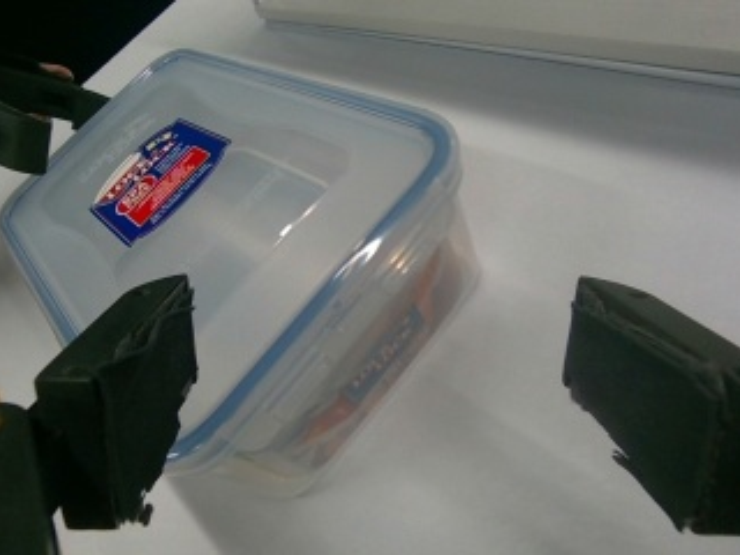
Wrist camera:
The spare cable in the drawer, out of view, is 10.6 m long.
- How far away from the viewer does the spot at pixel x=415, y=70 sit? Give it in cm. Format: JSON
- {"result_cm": 28.2}
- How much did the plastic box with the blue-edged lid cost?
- The photo can't show what the box cost.
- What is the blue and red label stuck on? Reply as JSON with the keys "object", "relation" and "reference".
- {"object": "blue and red label", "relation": "on", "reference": "lid of the clear plastic box"}
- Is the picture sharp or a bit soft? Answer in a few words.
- A bit soft and grainy.
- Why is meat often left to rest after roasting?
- Resting lets the juices settle back into the meat, so less runs out when it is carved.
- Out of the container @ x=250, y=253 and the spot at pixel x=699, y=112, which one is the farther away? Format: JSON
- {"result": "spot at pixel x=699, y=112"}
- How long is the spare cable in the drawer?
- The spare cable is 10.6 m long.
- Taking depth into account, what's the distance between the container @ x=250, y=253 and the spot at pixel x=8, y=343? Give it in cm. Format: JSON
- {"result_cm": 23.2}
